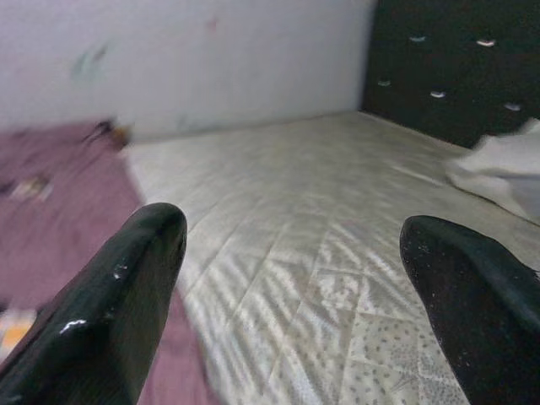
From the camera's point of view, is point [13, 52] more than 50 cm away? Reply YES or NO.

YES

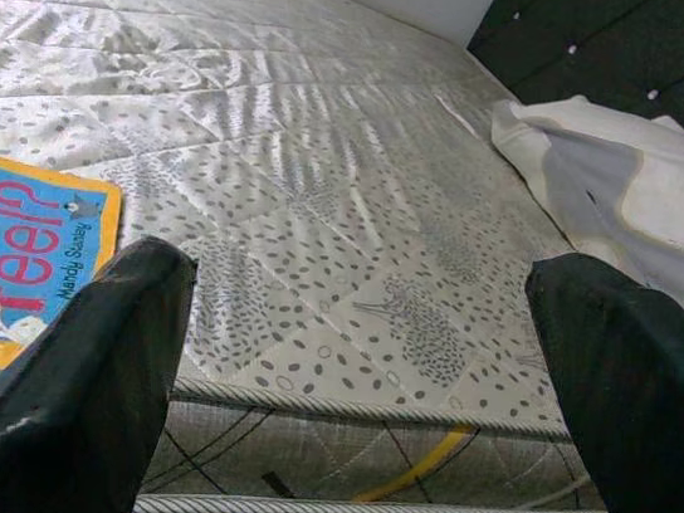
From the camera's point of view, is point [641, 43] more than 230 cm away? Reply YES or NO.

NO

